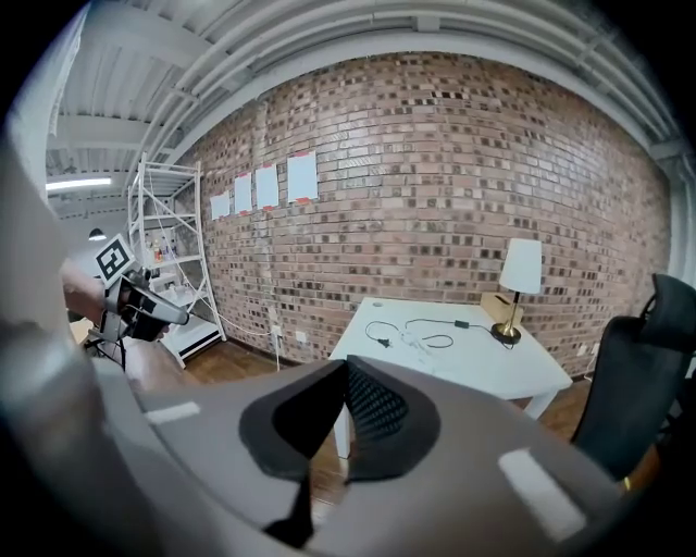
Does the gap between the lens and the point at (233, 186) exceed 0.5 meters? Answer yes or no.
yes

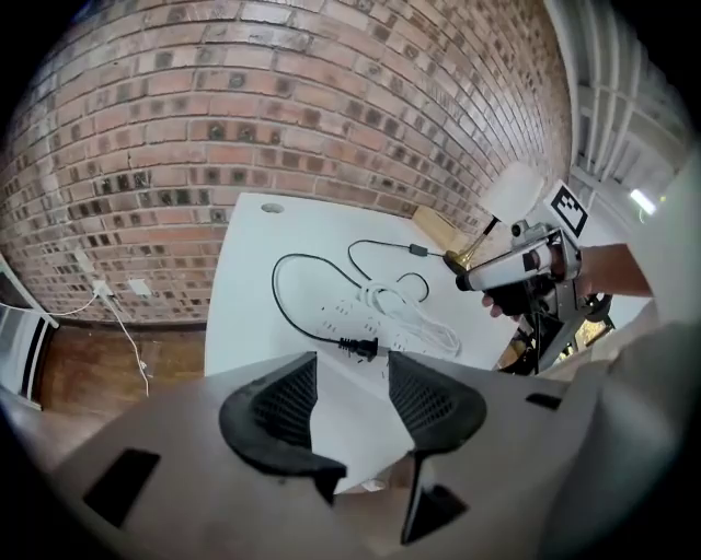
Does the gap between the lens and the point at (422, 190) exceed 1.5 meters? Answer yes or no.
no

